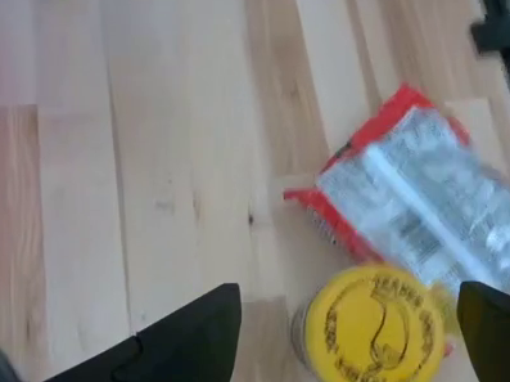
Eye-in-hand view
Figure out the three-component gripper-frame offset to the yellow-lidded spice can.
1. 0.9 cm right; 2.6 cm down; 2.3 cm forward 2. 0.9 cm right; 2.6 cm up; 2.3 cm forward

1

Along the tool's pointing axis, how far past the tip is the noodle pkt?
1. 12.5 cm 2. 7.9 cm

1

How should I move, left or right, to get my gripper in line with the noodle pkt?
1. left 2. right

2

